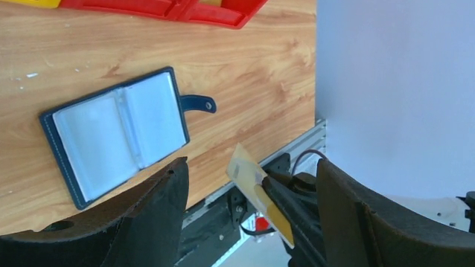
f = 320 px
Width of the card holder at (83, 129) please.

0.099 m

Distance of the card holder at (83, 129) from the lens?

0.304 m

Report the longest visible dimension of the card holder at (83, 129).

0.181 m

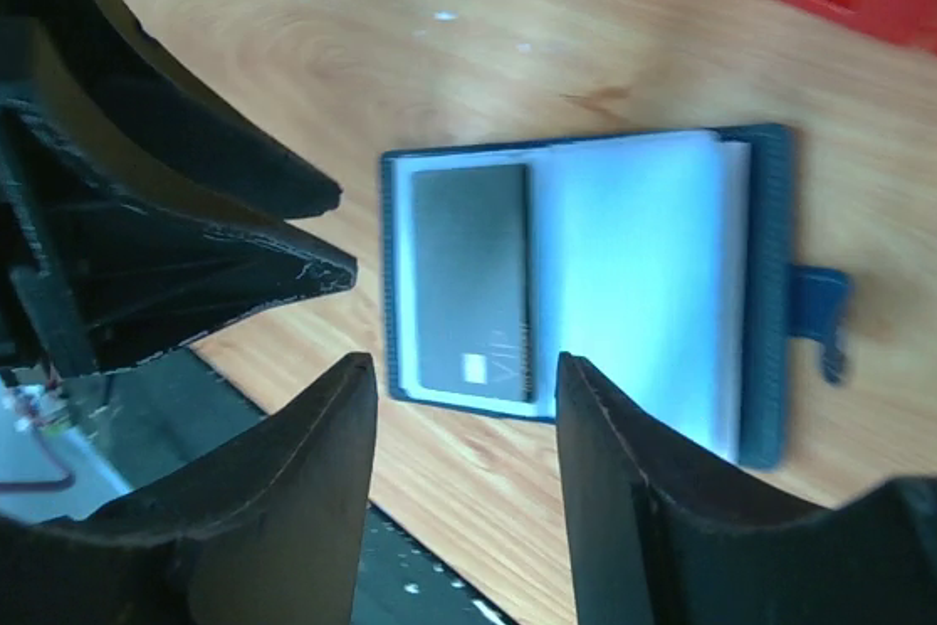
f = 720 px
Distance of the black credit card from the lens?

0.264 m

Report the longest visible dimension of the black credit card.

0.084 m

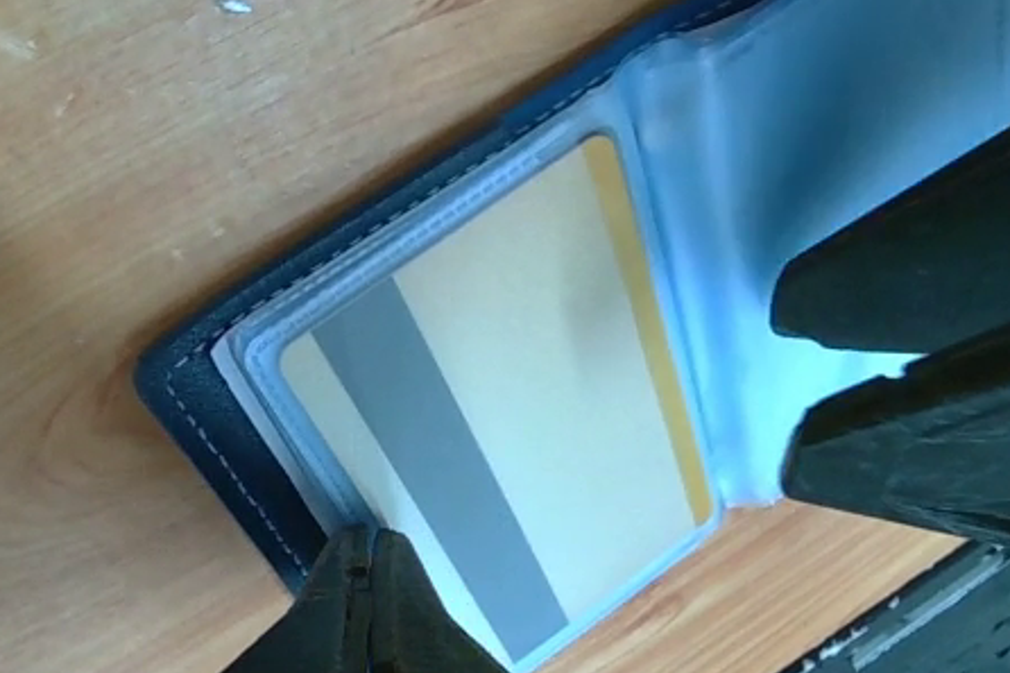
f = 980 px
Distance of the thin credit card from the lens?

0.145 m

